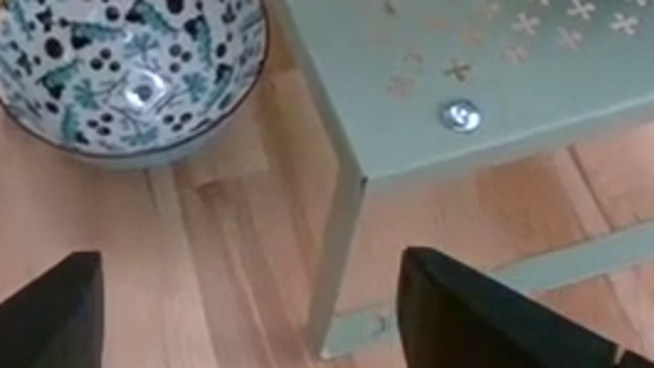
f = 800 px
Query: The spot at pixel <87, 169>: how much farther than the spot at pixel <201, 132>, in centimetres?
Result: ~5.3cm
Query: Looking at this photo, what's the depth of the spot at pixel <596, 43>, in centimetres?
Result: ~22.4cm
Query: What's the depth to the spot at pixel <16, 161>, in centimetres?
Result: ~35.8cm
